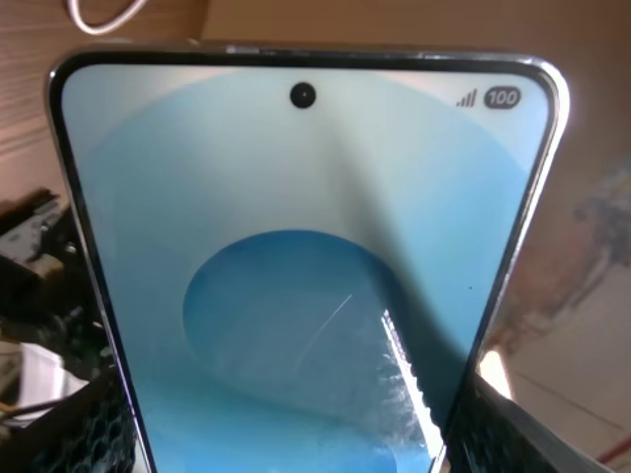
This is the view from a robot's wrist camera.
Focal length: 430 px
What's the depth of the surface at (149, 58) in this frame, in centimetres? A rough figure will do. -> roughly 6 centimetres
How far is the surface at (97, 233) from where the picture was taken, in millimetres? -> roughly 70 millimetres
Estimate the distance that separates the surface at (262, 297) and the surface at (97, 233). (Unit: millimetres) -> roughly 30 millimetres
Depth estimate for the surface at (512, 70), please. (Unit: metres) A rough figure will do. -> roughly 0.06 metres
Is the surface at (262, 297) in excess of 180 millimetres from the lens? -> no
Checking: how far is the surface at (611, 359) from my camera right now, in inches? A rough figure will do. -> roughly 67 inches
